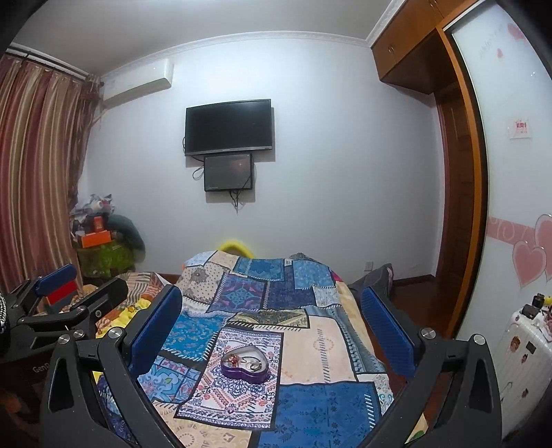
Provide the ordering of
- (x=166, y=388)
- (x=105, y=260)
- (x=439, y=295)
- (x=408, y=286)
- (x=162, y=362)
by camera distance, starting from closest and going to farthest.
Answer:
(x=166, y=388) < (x=162, y=362) < (x=105, y=260) < (x=439, y=295) < (x=408, y=286)

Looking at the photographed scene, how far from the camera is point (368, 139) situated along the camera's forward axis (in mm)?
1606

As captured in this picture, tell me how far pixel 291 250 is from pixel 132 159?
1.741m

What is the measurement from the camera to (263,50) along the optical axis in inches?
58.23

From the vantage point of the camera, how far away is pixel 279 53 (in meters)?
1.482

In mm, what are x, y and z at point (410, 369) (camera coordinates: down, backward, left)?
(62, -62, -62)

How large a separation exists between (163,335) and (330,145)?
5.908ft

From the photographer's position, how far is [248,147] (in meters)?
1.582

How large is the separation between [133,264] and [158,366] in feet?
5.976

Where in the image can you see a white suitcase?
(524, 355)

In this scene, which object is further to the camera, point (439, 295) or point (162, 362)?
point (439, 295)

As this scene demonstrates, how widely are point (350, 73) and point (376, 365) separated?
215.1 centimetres

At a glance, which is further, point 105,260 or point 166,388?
point 105,260

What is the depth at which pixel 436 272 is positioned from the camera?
1.702 meters

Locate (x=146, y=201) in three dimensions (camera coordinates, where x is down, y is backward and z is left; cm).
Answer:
(-25.3, -175.3, 114.7)

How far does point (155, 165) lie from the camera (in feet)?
5.566

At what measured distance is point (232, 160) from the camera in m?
1.597

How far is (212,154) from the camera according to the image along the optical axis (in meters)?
1.616
